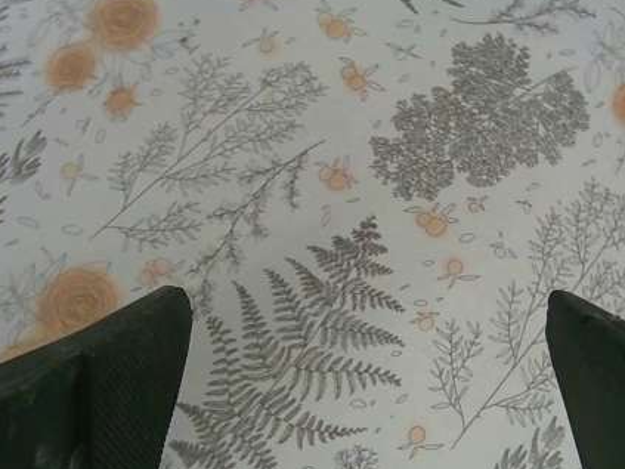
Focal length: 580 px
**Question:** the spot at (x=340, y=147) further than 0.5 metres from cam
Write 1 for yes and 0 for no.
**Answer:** 0

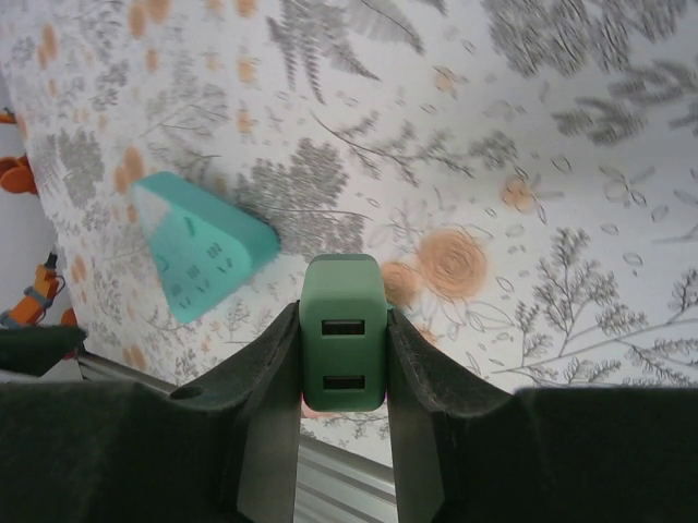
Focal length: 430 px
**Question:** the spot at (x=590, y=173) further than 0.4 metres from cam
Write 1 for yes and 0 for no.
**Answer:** 0

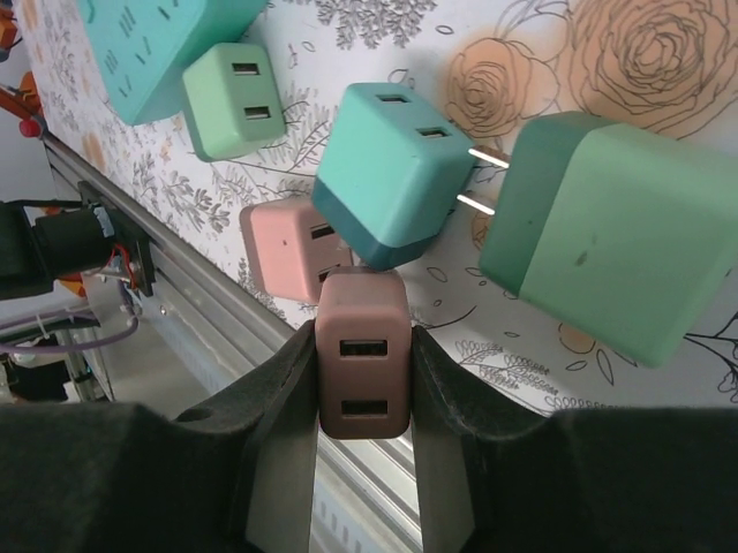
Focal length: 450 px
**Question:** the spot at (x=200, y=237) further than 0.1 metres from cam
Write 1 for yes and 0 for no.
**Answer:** 1

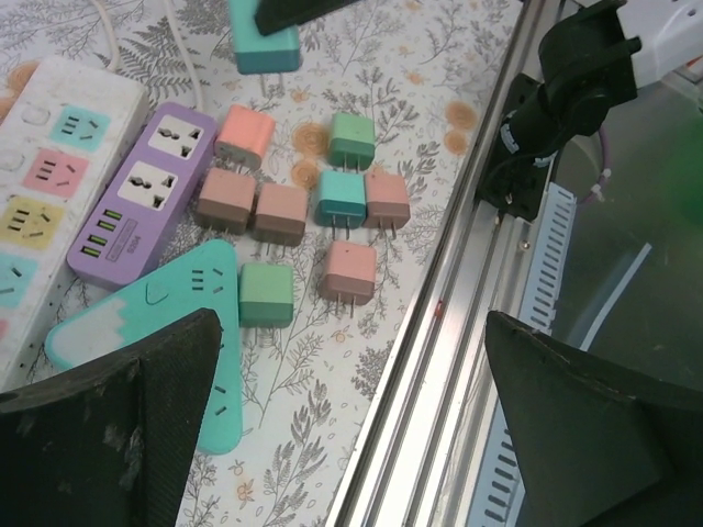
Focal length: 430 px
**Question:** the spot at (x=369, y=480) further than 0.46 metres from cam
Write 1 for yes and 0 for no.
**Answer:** 0

